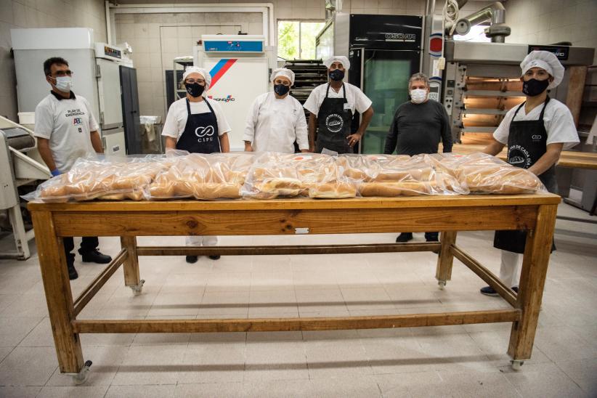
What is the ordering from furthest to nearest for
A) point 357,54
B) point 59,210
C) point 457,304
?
point 357,54 > point 457,304 > point 59,210

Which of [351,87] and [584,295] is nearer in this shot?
[584,295]

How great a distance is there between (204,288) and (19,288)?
1.28 meters

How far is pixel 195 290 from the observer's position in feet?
8.71

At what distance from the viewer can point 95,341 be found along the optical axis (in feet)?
6.89

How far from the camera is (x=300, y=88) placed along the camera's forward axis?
4965mm

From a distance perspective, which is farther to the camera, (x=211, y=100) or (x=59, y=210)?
(x=211, y=100)

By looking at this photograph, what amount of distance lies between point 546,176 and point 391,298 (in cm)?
122

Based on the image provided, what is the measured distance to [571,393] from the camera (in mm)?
1740

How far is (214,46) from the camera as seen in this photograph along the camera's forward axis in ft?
13.8

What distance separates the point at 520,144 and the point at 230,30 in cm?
649

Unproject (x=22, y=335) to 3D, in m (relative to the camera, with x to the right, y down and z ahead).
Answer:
(-1.53, 0.75, 2.15)

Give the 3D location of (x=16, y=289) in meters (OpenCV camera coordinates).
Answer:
(-1.94, 0.62, 2.68)

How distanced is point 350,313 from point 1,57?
4.99 metres

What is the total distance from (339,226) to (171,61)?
7175mm

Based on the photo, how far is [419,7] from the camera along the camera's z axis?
24.7 ft

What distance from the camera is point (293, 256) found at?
3.27 meters

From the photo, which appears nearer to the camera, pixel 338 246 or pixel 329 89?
pixel 338 246

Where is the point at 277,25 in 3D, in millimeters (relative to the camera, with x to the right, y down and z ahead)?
(-419, -3405, 7605)

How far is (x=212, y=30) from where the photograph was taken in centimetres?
750

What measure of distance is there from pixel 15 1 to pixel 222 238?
13.5 feet

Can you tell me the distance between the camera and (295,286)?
8.93 ft

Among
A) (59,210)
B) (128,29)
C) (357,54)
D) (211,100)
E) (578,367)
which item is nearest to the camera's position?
(59,210)
